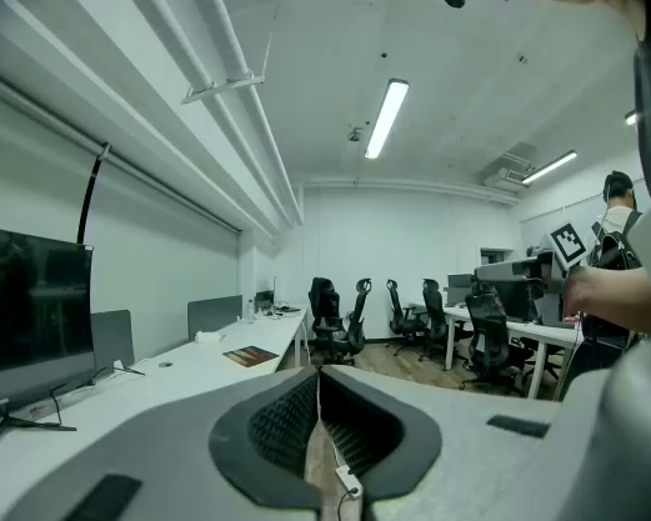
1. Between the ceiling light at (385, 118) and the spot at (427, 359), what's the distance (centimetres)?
315.8 cm.
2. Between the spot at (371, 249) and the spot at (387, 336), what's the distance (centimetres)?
160.6 cm.
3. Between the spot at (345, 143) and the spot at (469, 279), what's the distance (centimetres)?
285.8 cm.
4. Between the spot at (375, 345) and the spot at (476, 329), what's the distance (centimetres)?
193.7 cm.
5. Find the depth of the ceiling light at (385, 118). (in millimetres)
1786 mm.
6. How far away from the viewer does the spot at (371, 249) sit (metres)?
3.371 m.
